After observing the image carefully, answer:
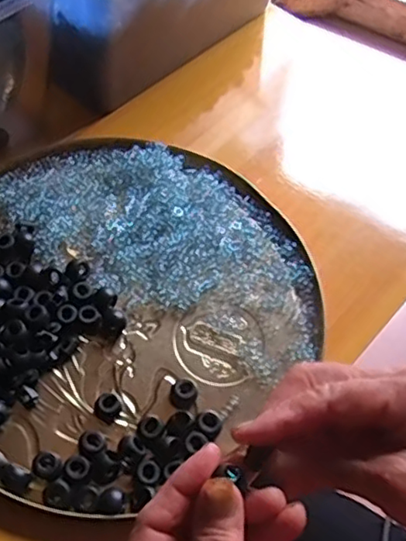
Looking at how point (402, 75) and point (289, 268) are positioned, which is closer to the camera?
point (289, 268)

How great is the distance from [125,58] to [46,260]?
0.615ft

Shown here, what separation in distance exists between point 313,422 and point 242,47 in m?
0.493

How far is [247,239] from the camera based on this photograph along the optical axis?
46.8cm

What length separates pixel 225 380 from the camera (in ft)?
1.360

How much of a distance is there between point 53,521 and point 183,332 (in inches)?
6.03

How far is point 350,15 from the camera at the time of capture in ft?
4.883

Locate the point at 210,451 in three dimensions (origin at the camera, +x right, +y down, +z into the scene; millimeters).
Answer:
(3, 86, 283)

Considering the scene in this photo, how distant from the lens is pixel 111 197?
47.2 centimetres

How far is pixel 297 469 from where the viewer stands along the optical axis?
28.6cm

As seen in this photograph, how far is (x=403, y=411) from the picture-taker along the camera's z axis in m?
0.277

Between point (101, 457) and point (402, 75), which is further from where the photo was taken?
point (402, 75)

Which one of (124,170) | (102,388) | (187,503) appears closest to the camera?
(187,503)

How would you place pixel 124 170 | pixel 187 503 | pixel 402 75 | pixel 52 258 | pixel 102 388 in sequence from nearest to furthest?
pixel 187 503 < pixel 102 388 < pixel 52 258 < pixel 124 170 < pixel 402 75

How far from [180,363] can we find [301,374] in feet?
0.403

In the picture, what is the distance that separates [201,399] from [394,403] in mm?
154

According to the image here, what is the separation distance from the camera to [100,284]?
43.1 cm

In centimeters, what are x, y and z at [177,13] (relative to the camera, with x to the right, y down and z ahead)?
(-2.3, -22.1, 52.0)

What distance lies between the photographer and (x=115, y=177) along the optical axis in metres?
0.483

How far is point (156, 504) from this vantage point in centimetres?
27.6

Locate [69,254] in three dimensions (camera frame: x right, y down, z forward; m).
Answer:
(-0.102, -0.012, 0.448)

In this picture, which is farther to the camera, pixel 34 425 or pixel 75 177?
pixel 75 177

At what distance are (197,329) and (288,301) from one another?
71 mm
